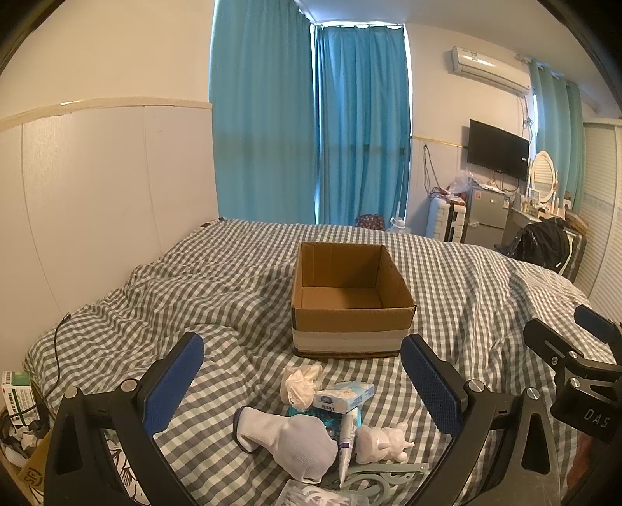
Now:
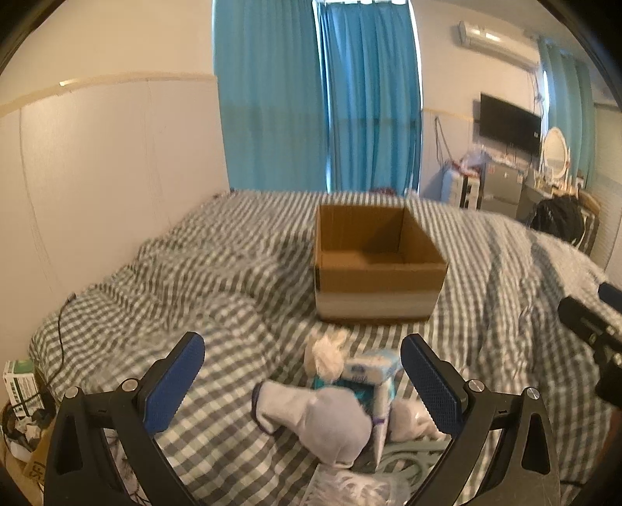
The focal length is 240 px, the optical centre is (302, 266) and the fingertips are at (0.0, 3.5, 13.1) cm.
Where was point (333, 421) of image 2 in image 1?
[302, 444]
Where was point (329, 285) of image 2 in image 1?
[305, 324]
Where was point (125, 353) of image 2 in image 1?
[118, 374]
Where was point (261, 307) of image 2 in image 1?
[243, 339]
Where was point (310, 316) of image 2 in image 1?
[288, 350]
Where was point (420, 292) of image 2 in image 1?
[390, 330]
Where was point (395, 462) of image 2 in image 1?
[359, 481]
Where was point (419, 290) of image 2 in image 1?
[389, 329]
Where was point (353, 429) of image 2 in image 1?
[320, 451]
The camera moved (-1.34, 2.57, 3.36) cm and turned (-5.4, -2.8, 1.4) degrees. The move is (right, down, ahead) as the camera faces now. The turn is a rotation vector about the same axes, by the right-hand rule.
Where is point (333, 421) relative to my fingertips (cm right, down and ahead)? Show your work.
Match in image 1: (302, 444)
Lens distortion: too large to triangulate
Estimated depth ≈ 17.9 cm
Right of the camera ≈ 2.7 cm
Down from the camera ≈ 13.7 cm
Offset = (right, down, depth) - fingertips = (2.7, 13.7, 17.9) - (0.0, 3.5, 13.1) = (2.7, 10.2, 4.8) cm
Between the fingers? no
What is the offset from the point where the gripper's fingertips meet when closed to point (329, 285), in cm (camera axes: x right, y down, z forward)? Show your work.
Match in image 1: (305, 324)
Lens distortion: too large to triangulate
Estimated depth ≈ 30.2 cm
Right of the camera = (x - centre x) × depth / focal length = (329 - 302) × 30.2 / 240 = 3.4 cm
Down from the camera = (y - centre y) × depth / focal length = (285 - 266) × 30.2 / 240 = 2.4 cm
Offset = (right, down, depth) - fingertips = (3.4, 2.4, 30.2) - (0.0, 3.5, 13.1) = (3.4, -1.1, 17.1) cm
Between the fingers? no
